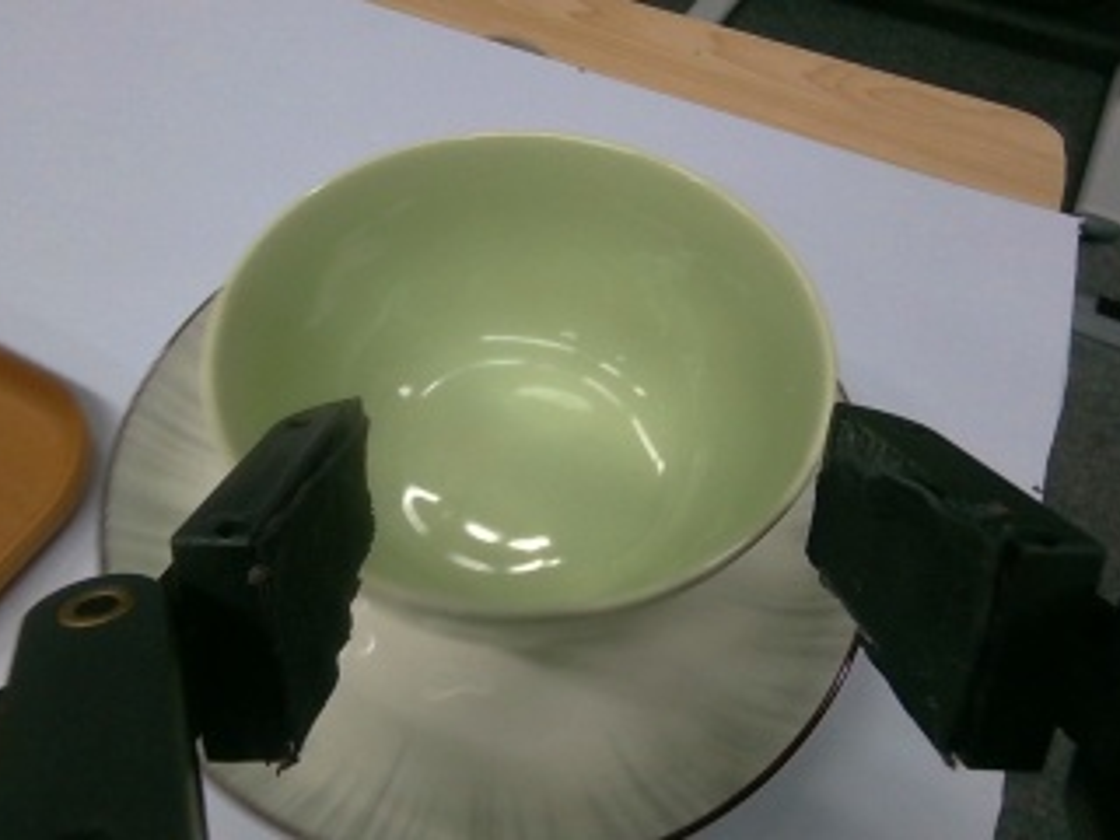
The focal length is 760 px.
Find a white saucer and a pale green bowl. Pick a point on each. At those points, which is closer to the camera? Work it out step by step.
White saucer: pixel (586, 726), depth ≈ 17.1 cm
Pale green bowl: pixel (519, 288), depth ≈ 20.6 cm
Comparison: 17.1 < 20.6
Closer: white saucer
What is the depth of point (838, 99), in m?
0.350
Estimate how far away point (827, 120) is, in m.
0.341
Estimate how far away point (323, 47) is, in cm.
33.4
